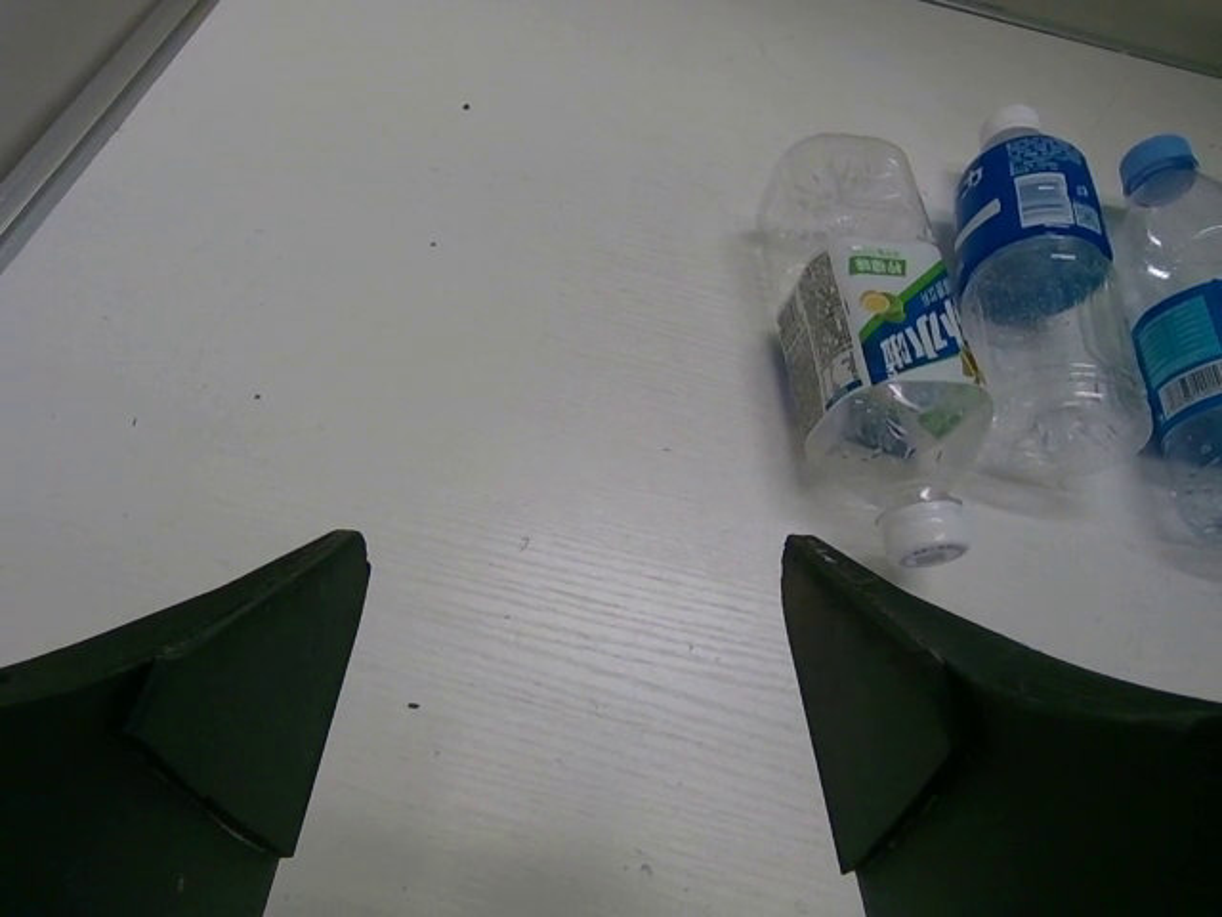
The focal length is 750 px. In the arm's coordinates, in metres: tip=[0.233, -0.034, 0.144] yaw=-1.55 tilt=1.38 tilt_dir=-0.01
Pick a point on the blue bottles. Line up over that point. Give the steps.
Blue bottles: at (1032, 268)
Spot straight below the gripper: (525, 693)
Gap right in the image ≈ 0.215 m
Gap up in the image ≈ 0.184 m
Image right, in the arm's axes = (cos(yaw), sin(yaw)) = (cos(-1.55), sin(-1.55)) = (0.021, -1.000)
Image up, in the arm's axes = (-sin(yaw), cos(yaw)) = (1.000, 0.021)
Move = gap right × image right + gap up × image up = 0.215 × (0.021, -1.000) + 0.184 × (1.000, 0.021) = (0.189, -0.211) m
Target = tip + move = (0.233, -0.034) + (0.189, -0.211) = (0.422, -0.245) m
Length of the move = √(0.189² + (-0.211)²) = 0.283 m
Lined up before the move (within 0.02 m)? 0.283 ≥ 0.02, so no
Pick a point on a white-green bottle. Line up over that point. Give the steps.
White-green bottle: at (877, 352)
Spot straight below the gripper: (525, 693)
Gap right in the image ≈ 0.121 m
Gap up in the image ≈ 0.116 m
Image right, in the arm's axes = (cos(yaw), sin(yaw)) = (cos(-1.55), sin(-1.55)) = (0.021, -1.000)
Image up, in the arm's axes = (-sin(yaw), cos(yaw)) = (1.000, 0.021)
Move = gap right × image right + gap up × image up = 0.121 × (0.021, -1.000) + 0.116 × (1.000, 0.021) = (0.119, -0.119) m
Target = tip + move = (0.233, -0.034) + (0.119, -0.119) = (0.352, -0.153) m
Length of the move = √(0.119² + (-0.119)²) = 0.168 m
Lined up before the move (within 0.02 m)? 0.168 ≥ 0.02, so no
